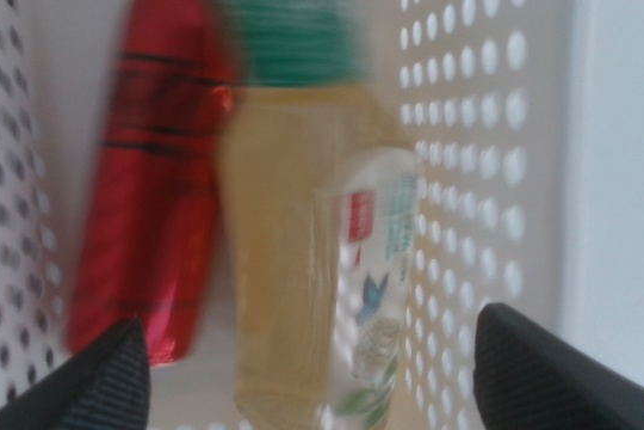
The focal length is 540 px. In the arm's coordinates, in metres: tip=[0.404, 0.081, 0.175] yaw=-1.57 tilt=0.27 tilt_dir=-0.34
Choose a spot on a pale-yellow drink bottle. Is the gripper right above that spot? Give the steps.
Pale-yellow drink bottle: at (304, 250)
Where the gripper would land: (297, 297)
Error right in the image: about 0.003 m
Error up in the image: about 0.015 m
Image right, in the arm's axes = (cos(yaw), sin(yaw)) = (cos(-1.57), sin(-1.57)) = (0.001, -1.000)
Image up, in the arm's axes = (-sin(yaw), cos(yaw)) = (1.000, 0.001)
Move = error right * image right + error up * image up = 0.003 * (0.001, -1.000) + 0.015 * (1.000, 0.001) = (0.015, -0.003) m
Goal = tip + move = (0.404, 0.081) + (0.015, -0.003) = (0.419, 0.078) m
Length of the move = sqrt(0.015^2 + (-0.003)^2) = 0.015 m
Lined up (within 0.02 m)? 0.015 < 0.02, so yes
